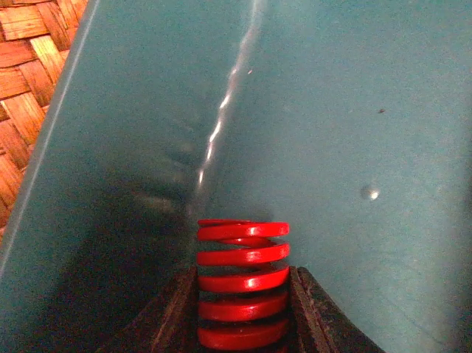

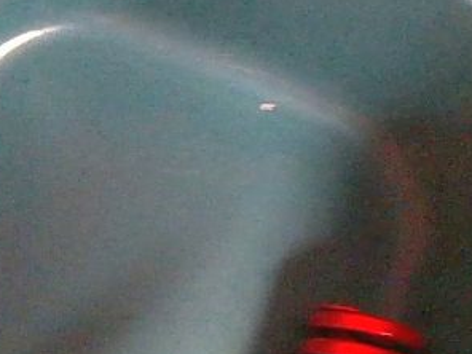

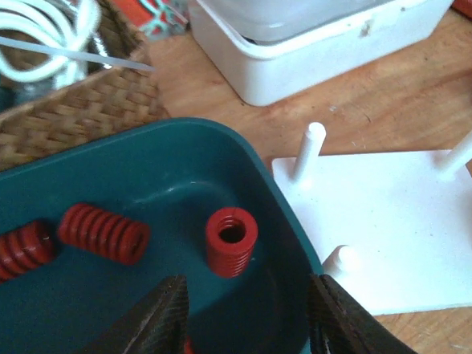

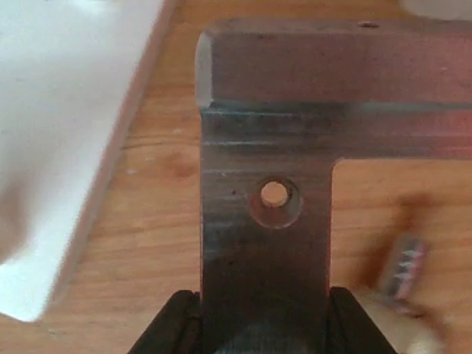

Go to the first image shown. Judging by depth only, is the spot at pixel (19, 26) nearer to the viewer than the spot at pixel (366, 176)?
yes
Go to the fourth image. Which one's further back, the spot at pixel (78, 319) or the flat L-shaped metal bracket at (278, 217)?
spot at pixel (78, 319)
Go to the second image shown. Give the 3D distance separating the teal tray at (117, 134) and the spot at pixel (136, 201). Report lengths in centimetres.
2.0
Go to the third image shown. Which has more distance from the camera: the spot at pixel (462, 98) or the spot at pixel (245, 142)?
spot at pixel (462, 98)
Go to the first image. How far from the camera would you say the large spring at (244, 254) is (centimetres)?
7.9
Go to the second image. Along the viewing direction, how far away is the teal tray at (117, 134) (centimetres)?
18.2
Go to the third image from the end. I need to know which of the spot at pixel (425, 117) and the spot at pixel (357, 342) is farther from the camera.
spot at pixel (425, 117)
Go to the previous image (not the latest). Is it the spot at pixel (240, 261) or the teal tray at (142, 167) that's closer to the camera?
spot at pixel (240, 261)
